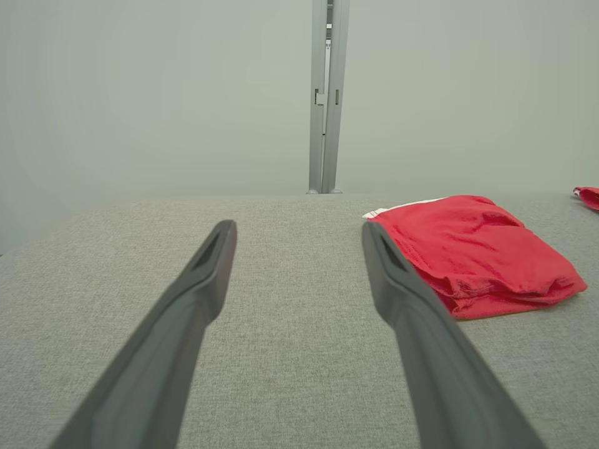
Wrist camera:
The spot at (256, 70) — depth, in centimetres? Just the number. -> 68.7
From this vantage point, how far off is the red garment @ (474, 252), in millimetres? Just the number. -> 299
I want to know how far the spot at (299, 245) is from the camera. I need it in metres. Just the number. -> 0.362
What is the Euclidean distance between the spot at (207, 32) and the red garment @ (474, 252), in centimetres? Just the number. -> 67.8
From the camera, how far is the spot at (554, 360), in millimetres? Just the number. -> 239
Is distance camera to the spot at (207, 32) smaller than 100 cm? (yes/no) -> Yes
